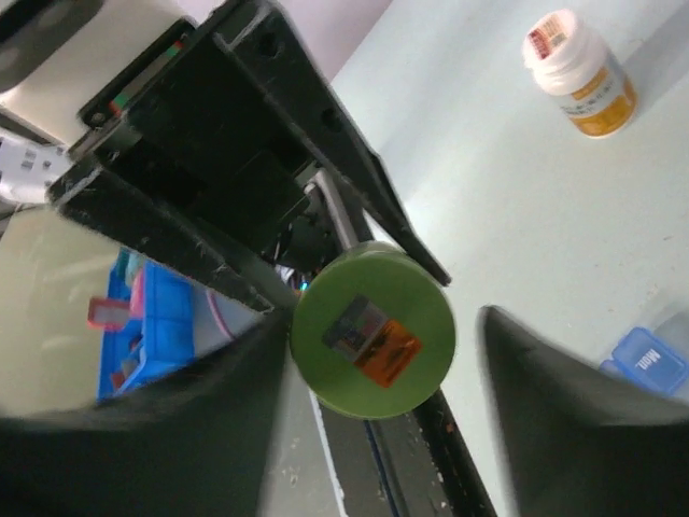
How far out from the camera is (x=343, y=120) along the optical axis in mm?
169

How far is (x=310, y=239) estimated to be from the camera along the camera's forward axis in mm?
565

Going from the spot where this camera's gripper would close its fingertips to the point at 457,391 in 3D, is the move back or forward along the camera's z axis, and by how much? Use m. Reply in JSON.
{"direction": "back", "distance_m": 0.052}

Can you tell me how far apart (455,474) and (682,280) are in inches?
10.86

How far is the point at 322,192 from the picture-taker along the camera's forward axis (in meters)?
0.615

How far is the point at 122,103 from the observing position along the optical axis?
0.503 feet

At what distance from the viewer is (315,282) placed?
13.4 centimetres

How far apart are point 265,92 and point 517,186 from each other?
0.311 metres

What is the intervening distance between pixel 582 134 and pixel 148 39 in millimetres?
341

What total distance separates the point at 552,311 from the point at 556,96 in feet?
0.530

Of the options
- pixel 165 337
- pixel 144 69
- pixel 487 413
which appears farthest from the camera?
pixel 165 337

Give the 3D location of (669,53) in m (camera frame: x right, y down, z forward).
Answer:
(0.250, -0.158, 0.332)

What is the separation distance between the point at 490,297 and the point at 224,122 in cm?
29.5

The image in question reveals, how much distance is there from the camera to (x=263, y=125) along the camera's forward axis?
181 mm

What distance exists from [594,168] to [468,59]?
0.218 m

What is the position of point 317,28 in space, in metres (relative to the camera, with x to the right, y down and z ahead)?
(-0.040, -0.344, 0.698)

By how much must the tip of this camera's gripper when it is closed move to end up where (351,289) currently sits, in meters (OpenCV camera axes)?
(-0.012, -0.009, -0.016)

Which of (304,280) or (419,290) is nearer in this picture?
(419,290)

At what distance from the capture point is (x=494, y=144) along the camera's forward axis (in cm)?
43.9

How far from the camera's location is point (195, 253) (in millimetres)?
171

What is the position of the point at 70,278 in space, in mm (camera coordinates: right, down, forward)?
(-855, 63, 1531)

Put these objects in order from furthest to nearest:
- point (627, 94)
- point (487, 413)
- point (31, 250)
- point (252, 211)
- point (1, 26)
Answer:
point (31, 250) → point (627, 94) → point (252, 211) → point (1, 26) → point (487, 413)

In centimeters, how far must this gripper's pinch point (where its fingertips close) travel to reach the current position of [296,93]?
8.0

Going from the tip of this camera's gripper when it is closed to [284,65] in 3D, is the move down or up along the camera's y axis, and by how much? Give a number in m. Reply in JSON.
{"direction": "up", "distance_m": 0.080}

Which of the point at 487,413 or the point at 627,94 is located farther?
the point at 627,94

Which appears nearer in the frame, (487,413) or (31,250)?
(487,413)

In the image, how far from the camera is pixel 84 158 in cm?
15.3
